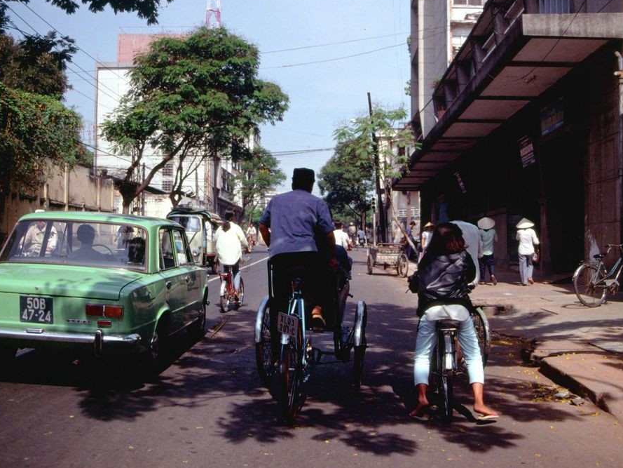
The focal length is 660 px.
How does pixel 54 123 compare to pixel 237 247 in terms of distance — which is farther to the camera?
pixel 54 123

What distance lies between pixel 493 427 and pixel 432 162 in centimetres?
2717

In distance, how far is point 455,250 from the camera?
5.22 meters

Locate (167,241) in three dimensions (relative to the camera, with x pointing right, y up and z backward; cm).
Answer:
(-162, -8, -740)

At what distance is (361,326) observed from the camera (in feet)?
19.2

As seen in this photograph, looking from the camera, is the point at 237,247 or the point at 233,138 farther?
the point at 233,138

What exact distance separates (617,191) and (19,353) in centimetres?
1172

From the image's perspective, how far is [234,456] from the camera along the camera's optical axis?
13.8 feet

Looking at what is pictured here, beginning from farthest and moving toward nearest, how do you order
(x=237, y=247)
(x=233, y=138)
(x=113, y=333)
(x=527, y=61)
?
(x=233, y=138) > (x=527, y=61) > (x=237, y=247) > (x=113, y=333)

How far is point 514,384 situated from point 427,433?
208cm

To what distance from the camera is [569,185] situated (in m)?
18.8

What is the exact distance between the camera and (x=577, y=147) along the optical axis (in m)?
17.2

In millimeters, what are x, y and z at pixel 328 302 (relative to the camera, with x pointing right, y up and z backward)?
(144, -587, -5621)

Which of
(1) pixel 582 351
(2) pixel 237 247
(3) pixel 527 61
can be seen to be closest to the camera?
(1) pixel 582 351

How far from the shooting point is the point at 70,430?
4657mm

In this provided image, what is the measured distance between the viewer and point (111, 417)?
503 cm

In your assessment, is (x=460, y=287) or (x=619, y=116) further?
(x=619, y=116)

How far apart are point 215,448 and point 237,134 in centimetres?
2680

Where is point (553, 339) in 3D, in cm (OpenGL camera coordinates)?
(320, -139, -866)

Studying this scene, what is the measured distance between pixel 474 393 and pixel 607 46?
38.3 ft

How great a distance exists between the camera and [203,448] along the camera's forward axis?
439 centimetres

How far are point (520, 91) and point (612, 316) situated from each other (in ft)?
31.7

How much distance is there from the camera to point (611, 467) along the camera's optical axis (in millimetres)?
4120
